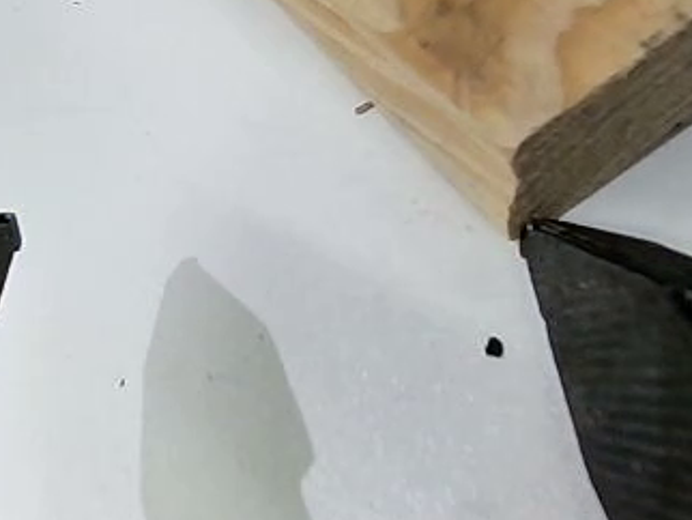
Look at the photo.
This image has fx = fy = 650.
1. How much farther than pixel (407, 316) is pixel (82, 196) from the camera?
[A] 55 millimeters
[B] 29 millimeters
B
